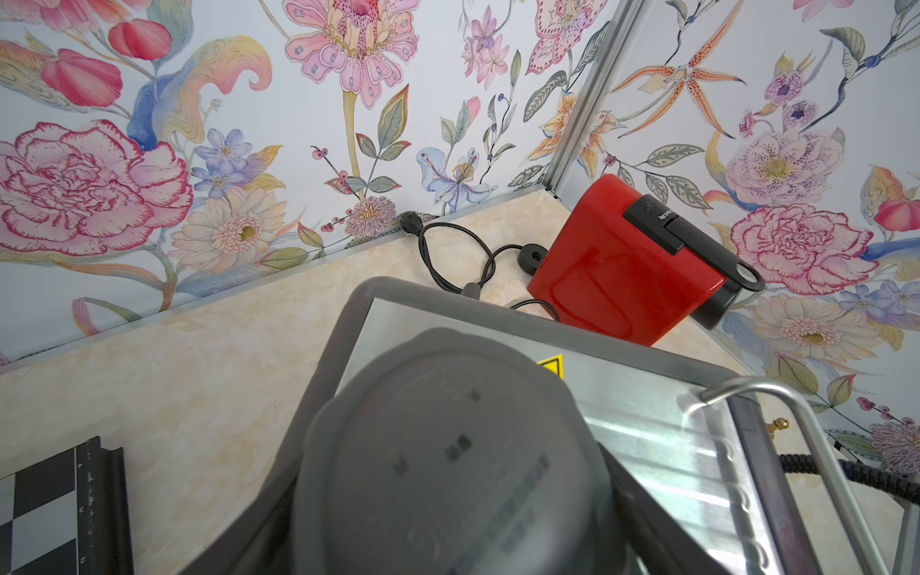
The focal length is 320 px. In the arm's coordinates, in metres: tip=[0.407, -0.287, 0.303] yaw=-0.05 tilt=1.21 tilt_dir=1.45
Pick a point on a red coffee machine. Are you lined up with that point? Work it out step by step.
Red coffee machine: pixel (622, 278)
Spot straight below the gripper: (456, 462)
Error right in the image ≈ 0.246 m
Error up in the image ≈ 0.249 m
Image right, in the arm's axes = (cos(yaw), sin(yaw)) = (cos(-0.05), sin(-0.05)) = (0.999, -0.050)
Image up, in the arm's axes = (-sin(yaw), cos(yaw)) = (0.050, 0.999)
Move = error right × image right + error up × image up = 0.246 × (0.999, -0.050) + 0.249 × (0.050, 0.999) = (0.258, 0.236) m
Target = tip + move = (0.407, -0.287) + (0.258, 0.236) = (0.665, -0.051) m
Length of the move = √(0.258² + 0.236²) = 0.350 m
Lined up (within 0.02 m)? 0.350 ≥ 0.02, so no
